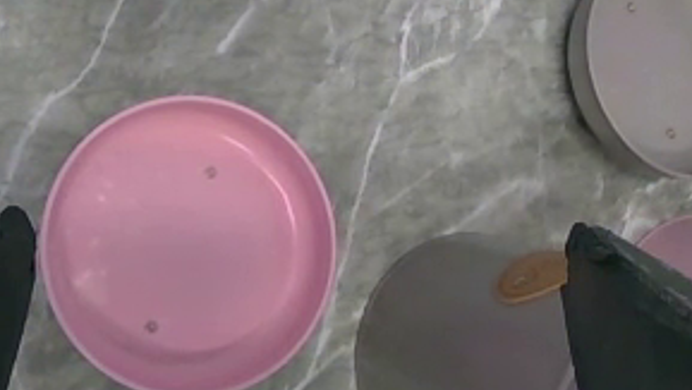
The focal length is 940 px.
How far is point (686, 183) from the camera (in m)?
0.480
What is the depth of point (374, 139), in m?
0.409
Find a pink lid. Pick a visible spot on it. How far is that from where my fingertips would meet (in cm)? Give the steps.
Where the fingertips would meet: at (294, 242), depth ≈ 14.9 cm
Pink lid: at (187, 221), depth ≈ 36.7 cm
Forward = object depth − fingertip depth = 36.7 − 14.9 = 21.8 cm
Right of the fingertips ≈ -5.0 cm
Down from the fingertips ≈ 1.8 cm
Total distance = √(forward² + right² + down²) = √(21.8² + (-5.0)² + 1.8²) = 22.4 cm
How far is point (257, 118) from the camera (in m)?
0.365
